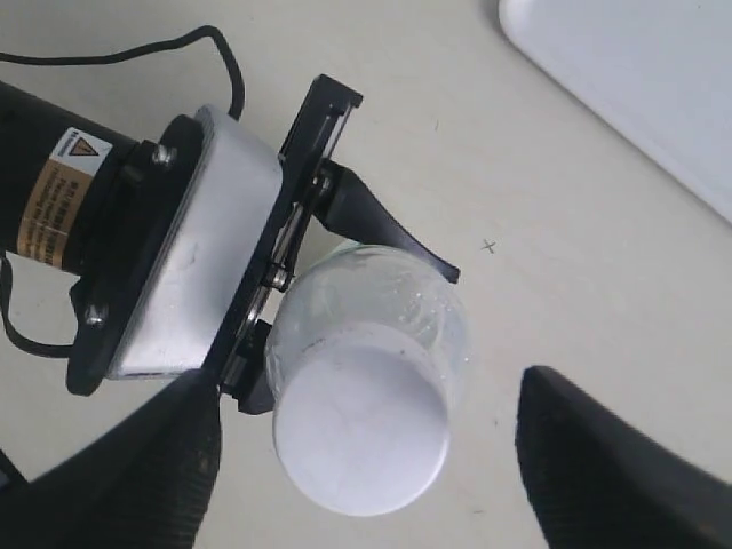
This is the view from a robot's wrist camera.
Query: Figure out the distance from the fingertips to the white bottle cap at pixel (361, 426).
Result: 7 mm
